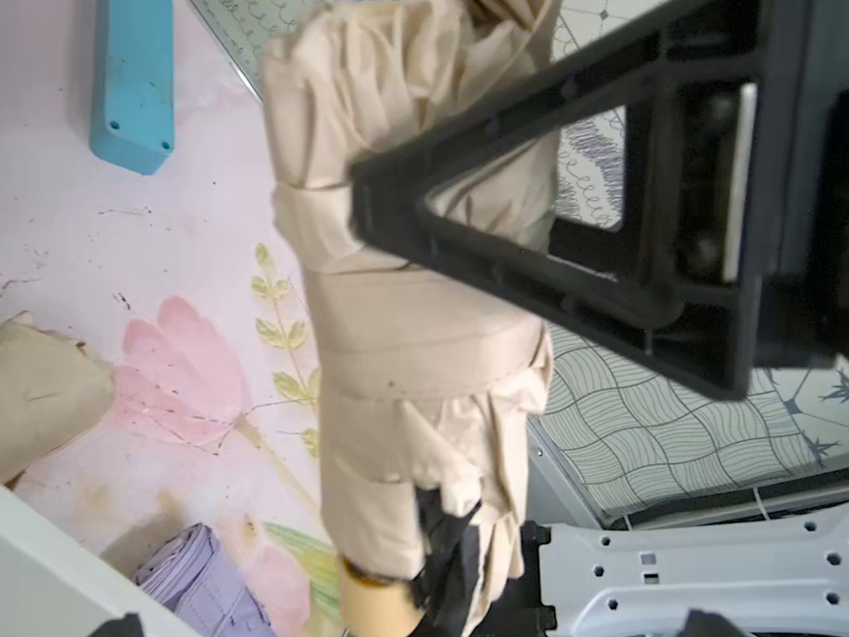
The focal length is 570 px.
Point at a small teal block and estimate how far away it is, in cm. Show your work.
Pixel: (130, 131)
Edges: (97, 68), (173, 72)
Span in pixels = sqrt((173 - 97)**2 + (72 - 68)**2) = 76 px
Physical span ~ 5.5 cm
Distance from the camera = focal length * physical span / span in pixels = 570 * 5.5 / 76 = 41.2 cm
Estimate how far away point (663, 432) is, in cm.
66.2
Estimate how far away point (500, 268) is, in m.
0.121
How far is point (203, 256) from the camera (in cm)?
45.3
